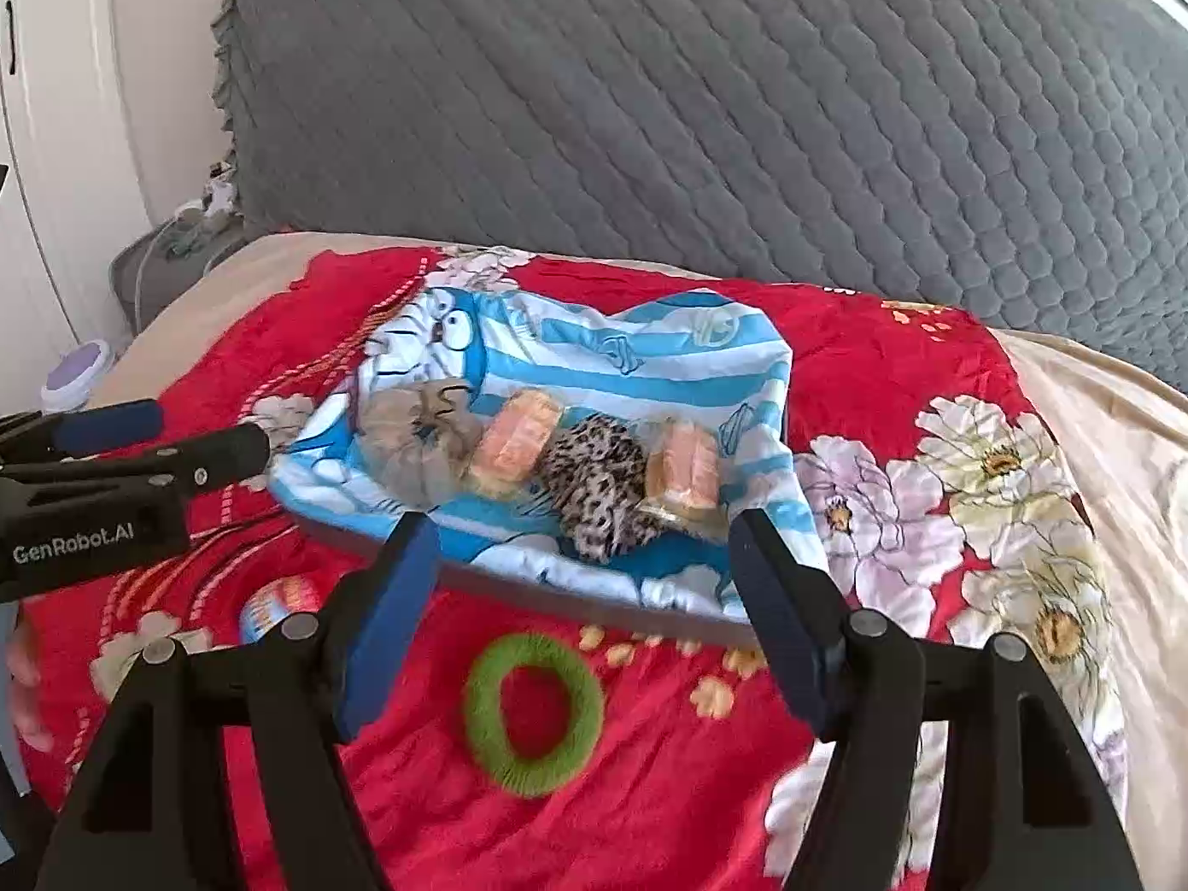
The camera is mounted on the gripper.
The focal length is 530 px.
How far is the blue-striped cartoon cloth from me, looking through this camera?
approx. 39.8 centimetres
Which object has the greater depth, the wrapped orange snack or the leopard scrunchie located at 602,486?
the wrapped orange snack
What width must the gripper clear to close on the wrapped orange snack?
approx. 3.9 centimetres
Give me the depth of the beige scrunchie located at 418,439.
approx. 33.4 centimetres
